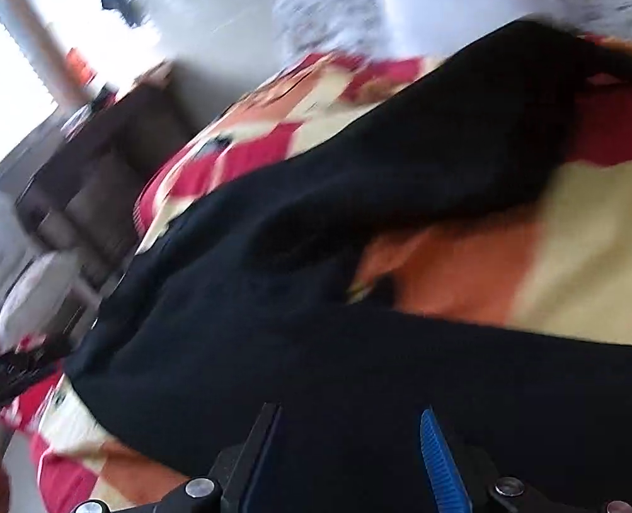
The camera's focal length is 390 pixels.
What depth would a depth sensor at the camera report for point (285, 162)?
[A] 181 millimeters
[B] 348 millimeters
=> B
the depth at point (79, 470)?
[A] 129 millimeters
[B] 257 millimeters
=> B
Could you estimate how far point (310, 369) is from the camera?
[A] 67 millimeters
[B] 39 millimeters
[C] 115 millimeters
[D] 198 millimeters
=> D
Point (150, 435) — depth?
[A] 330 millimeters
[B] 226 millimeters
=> B
